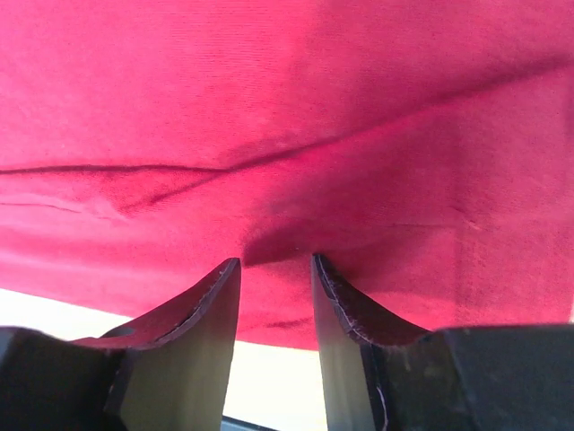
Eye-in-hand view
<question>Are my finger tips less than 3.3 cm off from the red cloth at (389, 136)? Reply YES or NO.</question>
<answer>NO</answer>
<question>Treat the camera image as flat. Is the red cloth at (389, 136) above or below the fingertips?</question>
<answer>above</answer>
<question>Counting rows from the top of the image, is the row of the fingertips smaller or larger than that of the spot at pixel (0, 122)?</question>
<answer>larger</answer>
